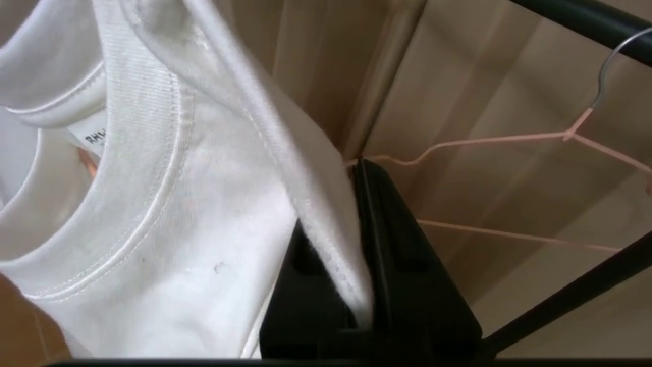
- Find the depth of point (614, 330). In centimetres, please. Digits only.
= 49.4
- Could you tell me how far apart point (497, 91) and point (642, 173) really are (centimetres)? Digits only.
= 20.8
- Please tell me the depth of point (642, 173) as seen from the camera. In centimetres, please. Digits only.
= 40.3
- Pick the nearer of point (560, 307) and point (478, 60).
= point (560, 307)
- what is distance of point (596, 103) to the camera
In centimetres, please. Digits only.
= 41.6
- From where this photo was taken, how far away is point (497, 91) (centimetres)? Digits only.
= 50.2
- Need depth of point (415, 50) from the camera. In centimetres, please. Digits only.
= 58.0
